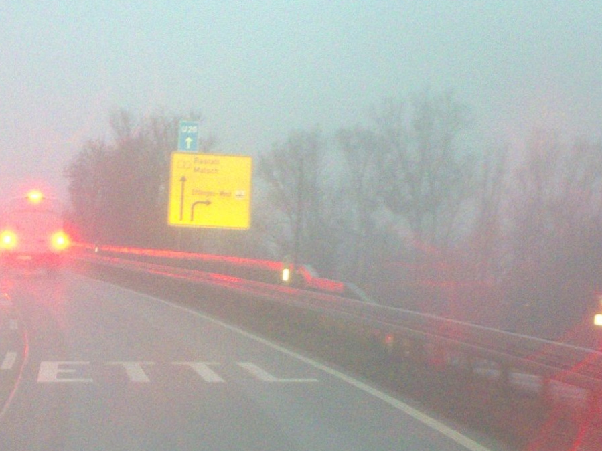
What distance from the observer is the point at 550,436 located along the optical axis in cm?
1758

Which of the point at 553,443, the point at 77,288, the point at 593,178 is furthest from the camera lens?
the point at 593,178

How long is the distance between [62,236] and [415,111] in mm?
11265

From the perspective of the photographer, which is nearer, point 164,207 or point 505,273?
point 164,207

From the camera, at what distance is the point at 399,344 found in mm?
69354

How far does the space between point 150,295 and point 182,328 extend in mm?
1398

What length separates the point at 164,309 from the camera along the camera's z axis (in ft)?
227

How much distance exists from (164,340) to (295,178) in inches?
247

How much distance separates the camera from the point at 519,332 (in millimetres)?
75862

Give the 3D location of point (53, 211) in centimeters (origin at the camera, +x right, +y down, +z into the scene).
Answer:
(-749, -44, 6909)

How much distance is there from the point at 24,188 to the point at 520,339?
17.7 m

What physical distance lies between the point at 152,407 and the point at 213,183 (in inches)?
276

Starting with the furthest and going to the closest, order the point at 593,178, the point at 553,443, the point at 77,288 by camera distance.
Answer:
the point at 593,178 > the point at 77,288 > the point at 553,443

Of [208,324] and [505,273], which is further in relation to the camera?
[505,273]

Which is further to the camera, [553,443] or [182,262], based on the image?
[182,262]

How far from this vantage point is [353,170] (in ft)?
228

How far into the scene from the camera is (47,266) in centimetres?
6900

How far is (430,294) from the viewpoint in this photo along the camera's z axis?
228ft

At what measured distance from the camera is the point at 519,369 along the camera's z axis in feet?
248

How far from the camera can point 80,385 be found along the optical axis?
69.0m

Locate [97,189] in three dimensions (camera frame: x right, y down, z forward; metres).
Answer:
(-6.15, -1.09, 69.23)

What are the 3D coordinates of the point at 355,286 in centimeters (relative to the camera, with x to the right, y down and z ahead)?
(167, 181, 6947)

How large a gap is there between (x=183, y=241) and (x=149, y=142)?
3143 millimetres
